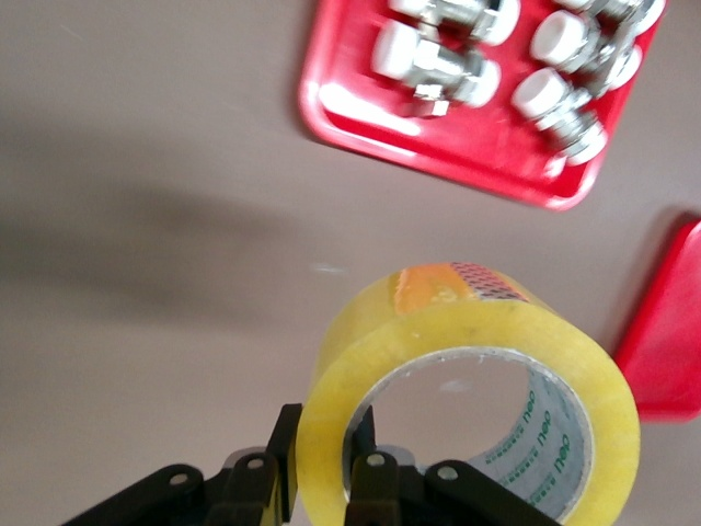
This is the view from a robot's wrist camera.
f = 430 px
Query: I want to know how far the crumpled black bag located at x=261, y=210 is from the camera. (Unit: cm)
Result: I'd need a view that shows the crumpled black bag, and this one doesn't.
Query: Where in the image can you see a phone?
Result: I don't see a phone.
